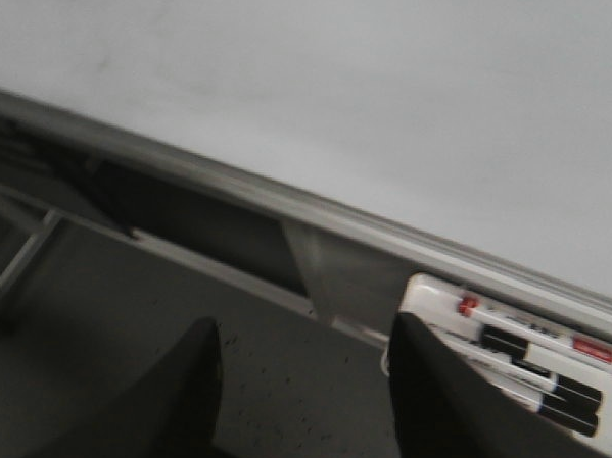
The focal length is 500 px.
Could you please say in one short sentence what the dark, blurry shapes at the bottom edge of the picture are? They are the fingers of the gripper.
Could you estimate how far the spot at pixel (275, 194) is from the camera, in inches? Return JSON. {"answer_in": 11.4}
Depth estimate for the spot at pixel (139, 389), please. Measure in inches. Return JSON. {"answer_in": 3.3}
what is distance of the whiteboard at (334, 83) to the camera
Measure in inches. Return JSON. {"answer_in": 9.5}
Please verify whether the lens is less than 37 in from the spot at pixel (506, 357). Return JSON. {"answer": true}
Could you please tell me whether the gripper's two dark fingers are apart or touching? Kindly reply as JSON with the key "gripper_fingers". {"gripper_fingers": "apart"}
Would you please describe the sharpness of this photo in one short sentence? The photo is rather soft and blurry overall.
